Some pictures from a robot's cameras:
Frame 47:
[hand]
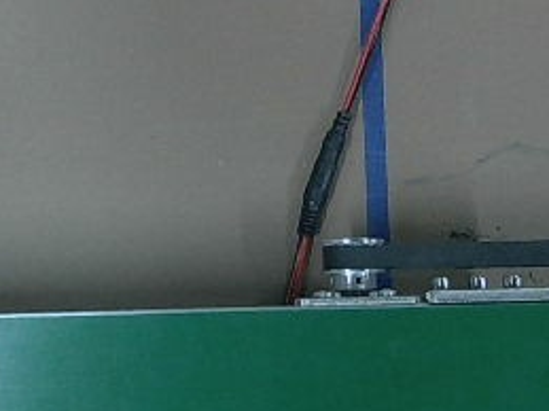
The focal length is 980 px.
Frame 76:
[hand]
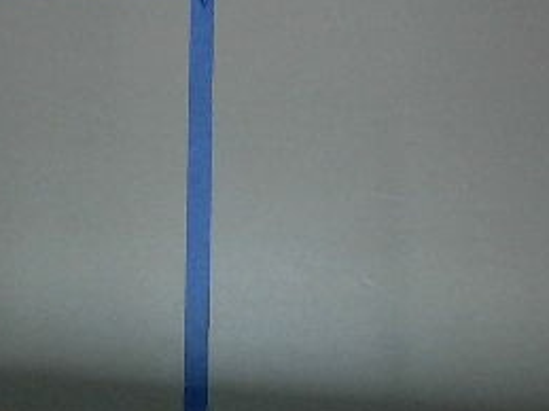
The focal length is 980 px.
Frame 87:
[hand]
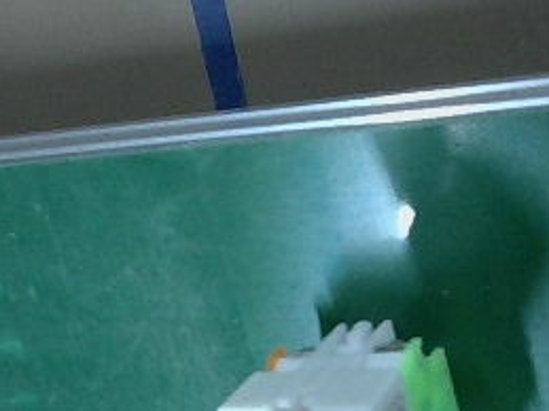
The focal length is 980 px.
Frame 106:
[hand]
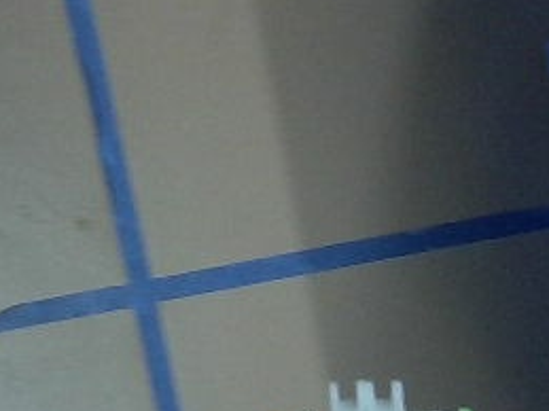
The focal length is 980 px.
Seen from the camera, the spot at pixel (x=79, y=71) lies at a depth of 0.383 metres.
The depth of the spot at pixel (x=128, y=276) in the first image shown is 0.451 metres.
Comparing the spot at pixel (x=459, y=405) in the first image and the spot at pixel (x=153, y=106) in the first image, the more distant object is the spot at pixel (x=153, y=106) in the first image.
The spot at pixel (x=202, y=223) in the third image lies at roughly 0.202 metres from the camera.
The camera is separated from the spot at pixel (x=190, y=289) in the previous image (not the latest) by 0.209 metres.
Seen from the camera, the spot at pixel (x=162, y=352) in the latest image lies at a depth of 0.402 metres.
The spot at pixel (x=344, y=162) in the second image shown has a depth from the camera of 0.356 metres.
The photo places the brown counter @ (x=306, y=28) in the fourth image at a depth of 0.375 metres.
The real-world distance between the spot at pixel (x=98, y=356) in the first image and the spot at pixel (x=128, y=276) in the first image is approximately 0.072 metres.
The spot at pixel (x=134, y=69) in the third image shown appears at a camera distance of 0.279 metres.
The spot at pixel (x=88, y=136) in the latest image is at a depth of 0.388 metres.
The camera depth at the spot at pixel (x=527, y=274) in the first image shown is 0.409 metres.
